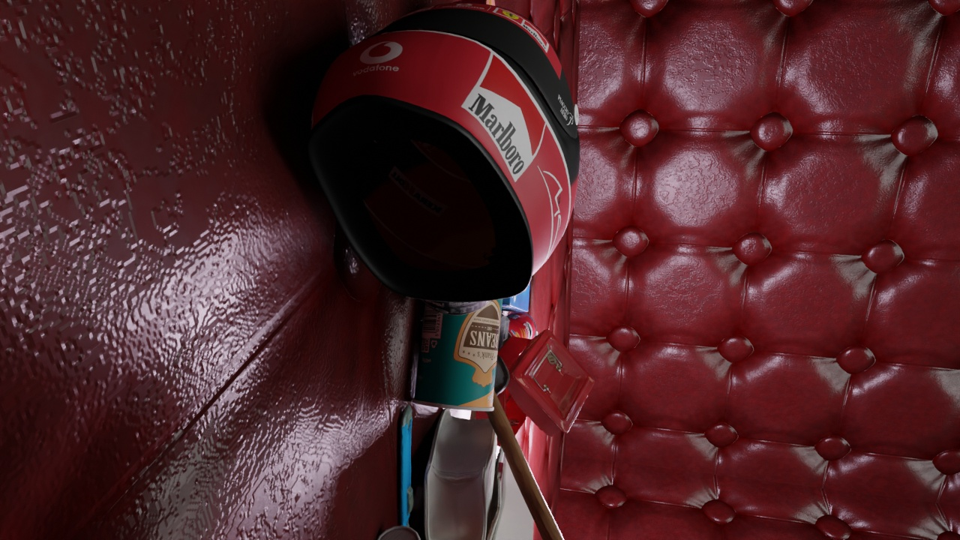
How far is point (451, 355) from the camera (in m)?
0.793
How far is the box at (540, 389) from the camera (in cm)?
109.8
